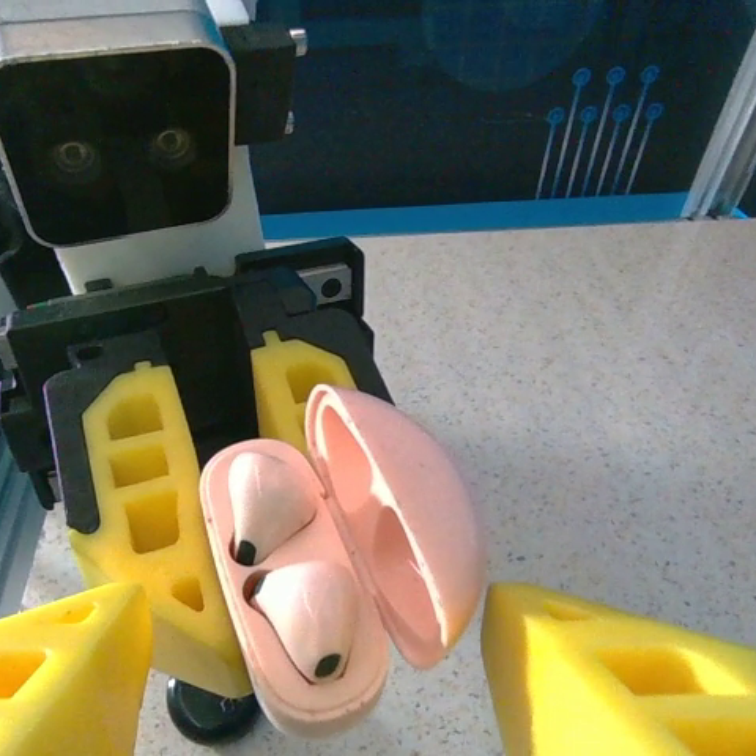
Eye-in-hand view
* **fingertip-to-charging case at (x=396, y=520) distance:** 2cm
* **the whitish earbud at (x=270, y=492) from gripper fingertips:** 2cm
